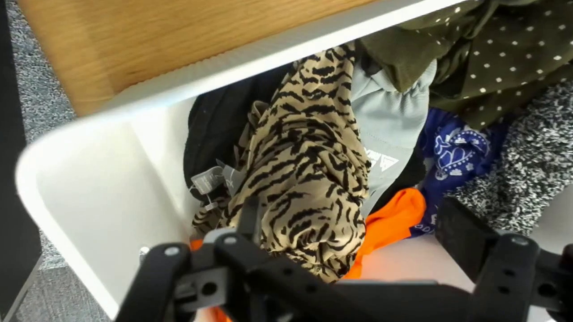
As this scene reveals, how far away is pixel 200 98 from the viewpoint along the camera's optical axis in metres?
0.251

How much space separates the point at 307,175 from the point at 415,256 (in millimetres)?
220

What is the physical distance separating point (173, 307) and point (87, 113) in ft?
0.825

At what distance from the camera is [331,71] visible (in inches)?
10.00

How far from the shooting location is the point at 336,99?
0.260 m

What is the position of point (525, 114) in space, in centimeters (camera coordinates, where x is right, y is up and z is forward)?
(20.3, 4.1, 28.1)

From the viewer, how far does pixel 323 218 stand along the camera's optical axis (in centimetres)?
22.2

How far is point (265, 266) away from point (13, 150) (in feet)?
2.994

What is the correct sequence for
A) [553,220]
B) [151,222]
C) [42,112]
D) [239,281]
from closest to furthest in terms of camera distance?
[239,281], [151,222], [553,220], [42,112]

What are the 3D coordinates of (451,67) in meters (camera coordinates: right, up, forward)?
(0.145, 0.084, 0.291)

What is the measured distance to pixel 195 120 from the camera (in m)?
0.239

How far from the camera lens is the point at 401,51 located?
24.9cm

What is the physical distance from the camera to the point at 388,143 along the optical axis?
284mm

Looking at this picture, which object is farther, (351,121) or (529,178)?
(529,178)

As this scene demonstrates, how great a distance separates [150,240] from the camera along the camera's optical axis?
0.736 ft

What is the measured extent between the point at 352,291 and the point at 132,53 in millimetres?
255

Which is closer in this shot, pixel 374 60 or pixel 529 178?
pixel 374 60

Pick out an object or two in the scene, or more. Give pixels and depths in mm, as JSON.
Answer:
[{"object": "orange cloth", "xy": [393, 219], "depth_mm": 353}]
